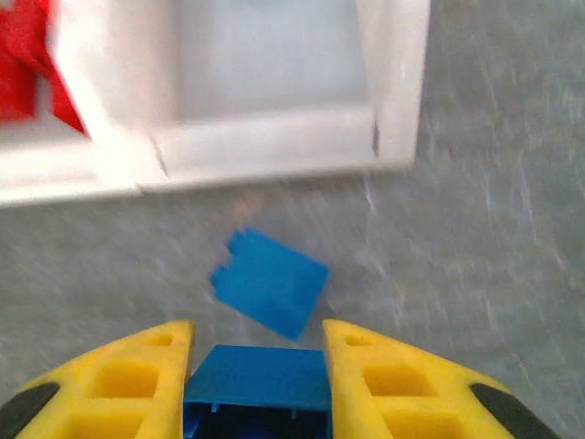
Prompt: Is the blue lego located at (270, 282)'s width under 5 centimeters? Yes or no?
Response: yes

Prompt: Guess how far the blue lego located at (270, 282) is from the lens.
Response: Depth: 160 millimeters.

